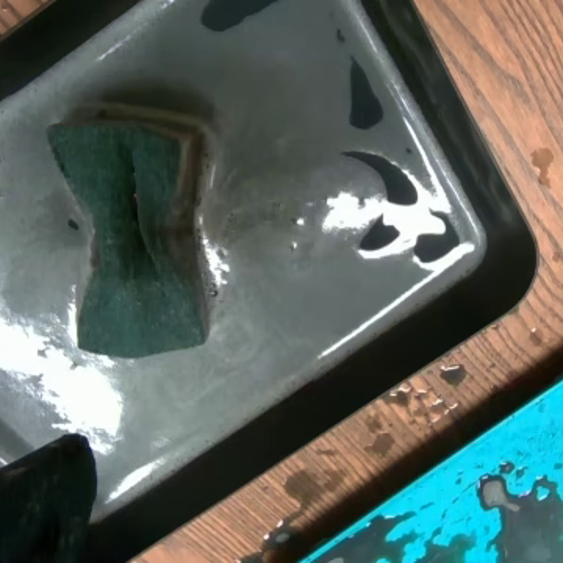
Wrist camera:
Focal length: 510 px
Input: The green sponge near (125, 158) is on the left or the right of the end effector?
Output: Left, judging by the image.
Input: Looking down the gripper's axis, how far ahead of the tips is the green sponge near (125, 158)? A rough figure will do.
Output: Approximately 0.11 m.
